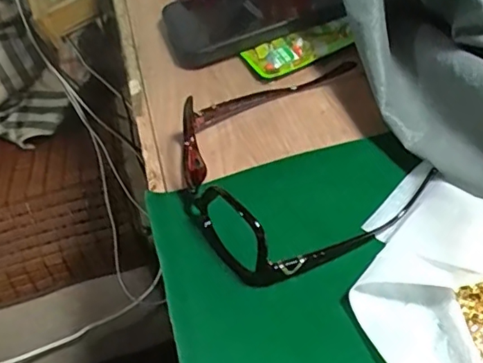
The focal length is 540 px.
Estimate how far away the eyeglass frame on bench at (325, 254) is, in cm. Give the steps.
Edge pixels: (182, 192), (356, 63)
Real size ≈ 14.7 cm
Size in the image = √((356 - 182)² + (192 - 63)²) = 217 px
Distance = focal length · real size / size in the image = 540 · 14.7 / 217 = 36.6 cm
